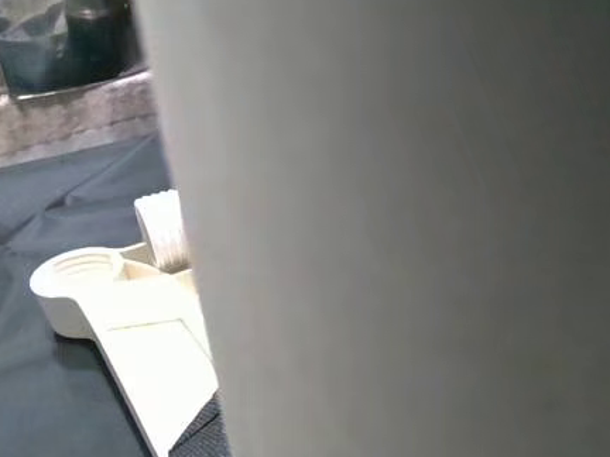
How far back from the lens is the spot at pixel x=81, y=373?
~13.2 inches
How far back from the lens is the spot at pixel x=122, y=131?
~39.2 inches
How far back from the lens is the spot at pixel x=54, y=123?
~37.4 inches
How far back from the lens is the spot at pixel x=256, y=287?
~1.8 inches
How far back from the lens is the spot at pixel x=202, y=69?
~1.6 inches
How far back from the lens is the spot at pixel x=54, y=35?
~36.9 inches
